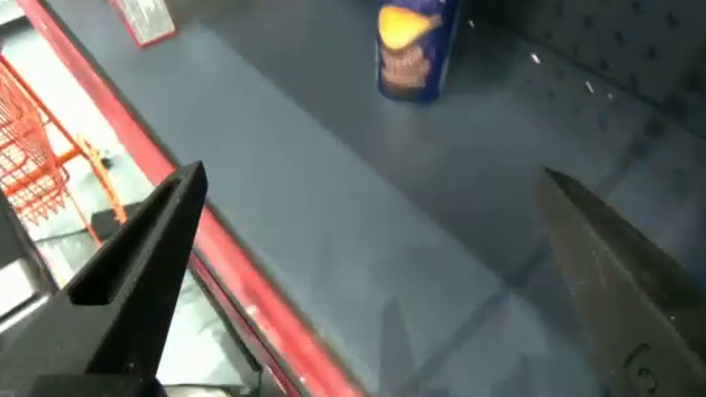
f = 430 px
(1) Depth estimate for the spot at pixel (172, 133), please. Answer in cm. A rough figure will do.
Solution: approximately 40 cm
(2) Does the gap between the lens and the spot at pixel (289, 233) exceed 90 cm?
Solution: no
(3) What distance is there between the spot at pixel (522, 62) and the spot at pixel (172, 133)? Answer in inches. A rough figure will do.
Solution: approximately 14 in
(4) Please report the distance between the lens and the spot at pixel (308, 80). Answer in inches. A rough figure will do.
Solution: approximately 17 in
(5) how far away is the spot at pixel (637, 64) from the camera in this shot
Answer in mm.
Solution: approximately 361 mm
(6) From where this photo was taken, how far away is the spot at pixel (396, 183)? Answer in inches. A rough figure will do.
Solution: approximately 14 in
